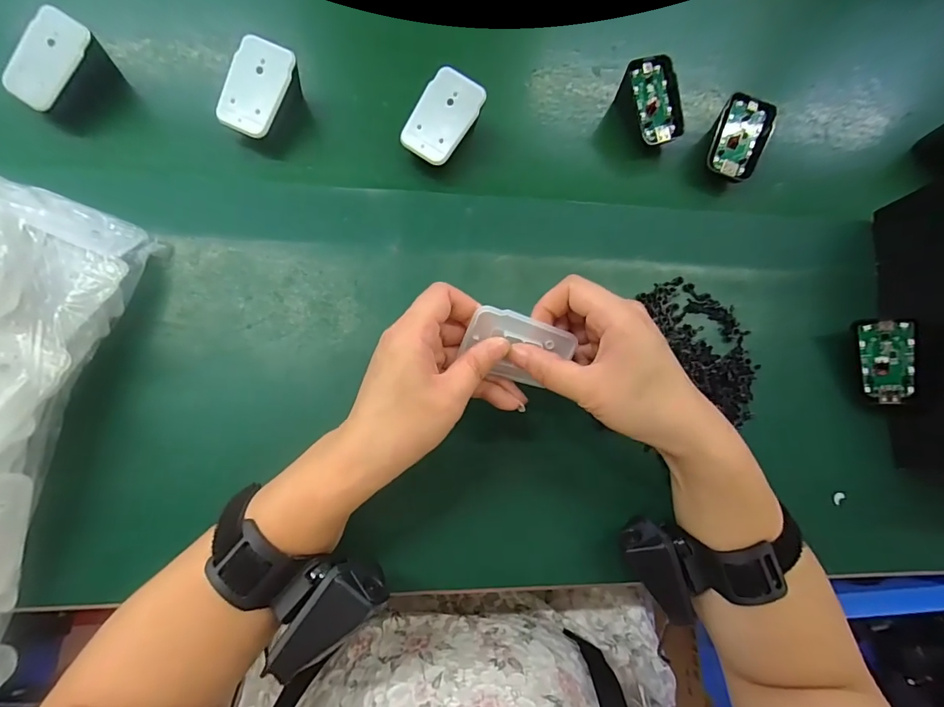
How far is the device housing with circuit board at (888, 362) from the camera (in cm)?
35.4
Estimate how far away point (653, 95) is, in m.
0.374
